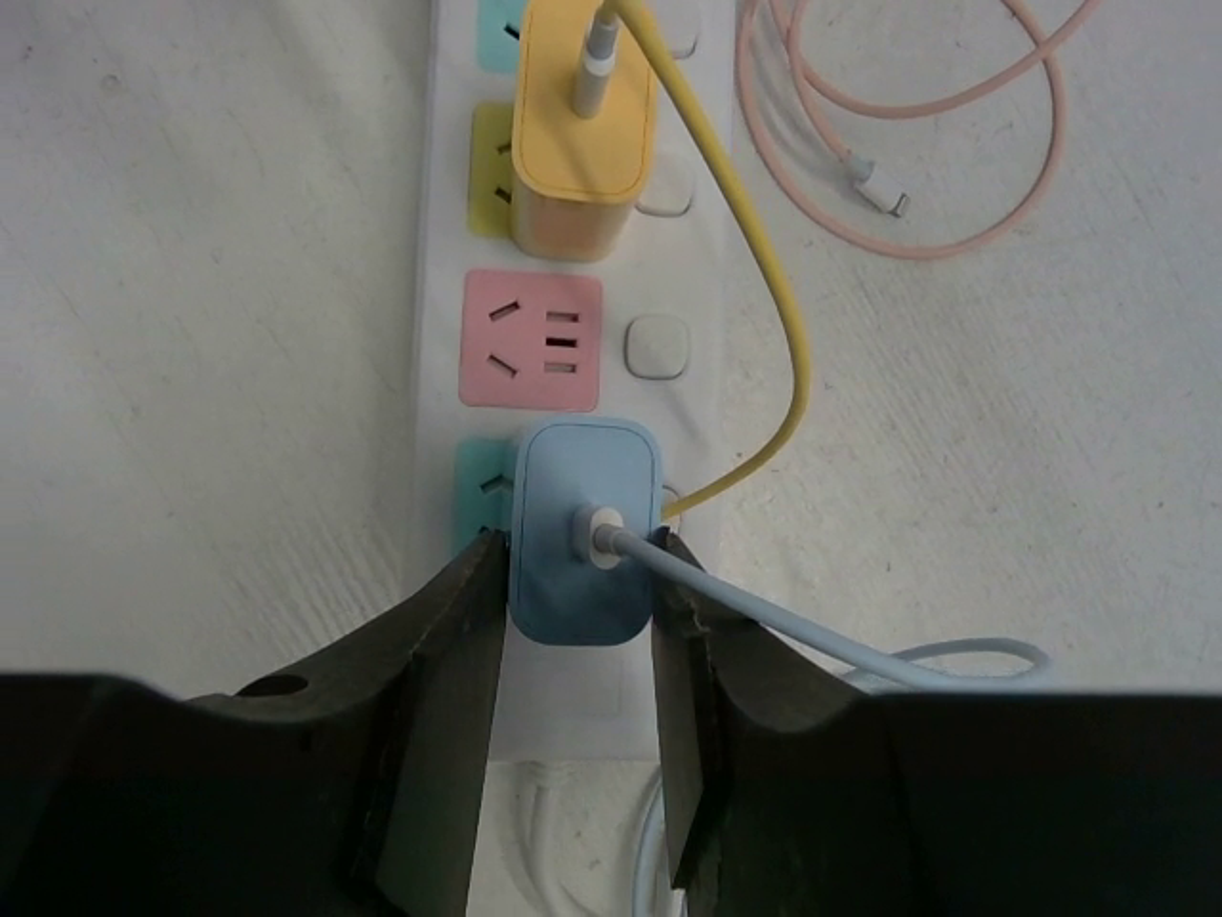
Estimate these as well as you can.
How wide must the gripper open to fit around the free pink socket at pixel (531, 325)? 3.3 cm.
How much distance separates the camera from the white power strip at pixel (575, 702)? 18.1 cm.
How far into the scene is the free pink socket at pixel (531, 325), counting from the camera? 18.1 cm.
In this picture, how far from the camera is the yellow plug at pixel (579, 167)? 14.0 cm.
